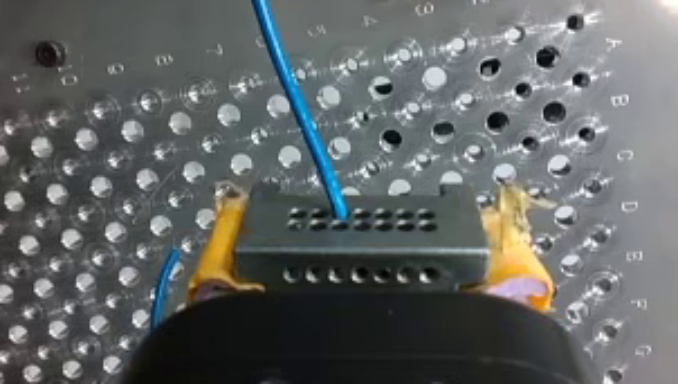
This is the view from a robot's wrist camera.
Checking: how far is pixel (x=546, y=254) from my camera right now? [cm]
25.9
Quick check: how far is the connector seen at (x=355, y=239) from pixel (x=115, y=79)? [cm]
18.3
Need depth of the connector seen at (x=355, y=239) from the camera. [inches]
4.5
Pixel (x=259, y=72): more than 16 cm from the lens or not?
yes
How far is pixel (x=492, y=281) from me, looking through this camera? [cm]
11.3
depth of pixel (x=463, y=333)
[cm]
8.2
